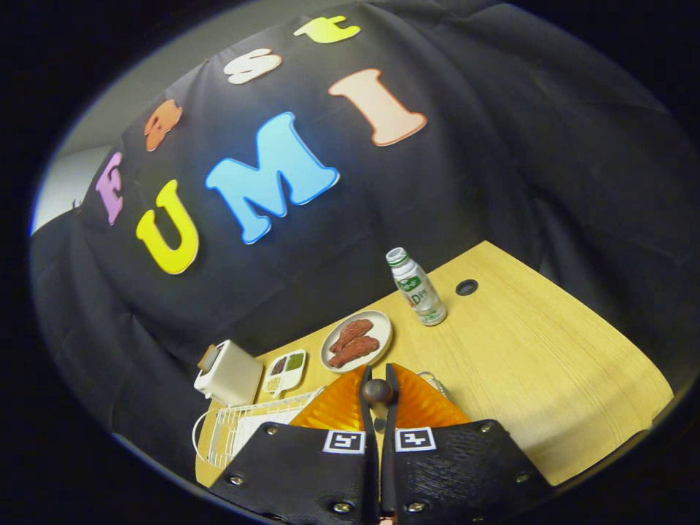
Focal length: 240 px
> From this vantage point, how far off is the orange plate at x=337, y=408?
3.4 in.
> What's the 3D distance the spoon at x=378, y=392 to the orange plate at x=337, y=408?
0.8 in.
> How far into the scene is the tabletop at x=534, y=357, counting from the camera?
9.3 in.
